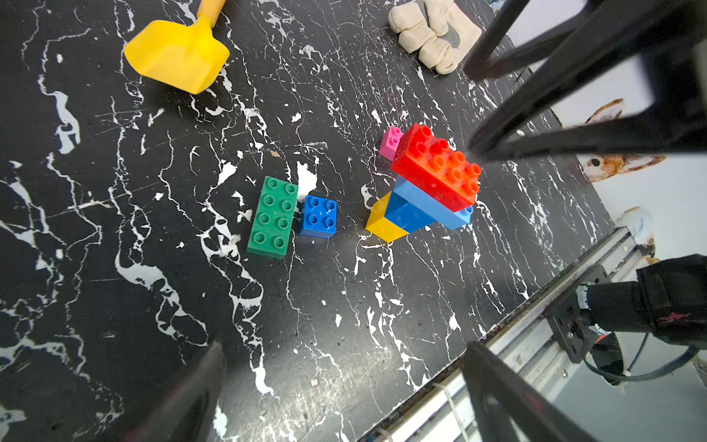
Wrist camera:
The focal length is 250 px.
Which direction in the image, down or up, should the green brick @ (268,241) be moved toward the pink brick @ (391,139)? up
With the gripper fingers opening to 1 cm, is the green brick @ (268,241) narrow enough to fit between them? No.
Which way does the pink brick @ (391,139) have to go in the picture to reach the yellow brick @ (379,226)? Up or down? down
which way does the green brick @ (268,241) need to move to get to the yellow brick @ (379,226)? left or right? right
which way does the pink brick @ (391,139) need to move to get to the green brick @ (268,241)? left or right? left
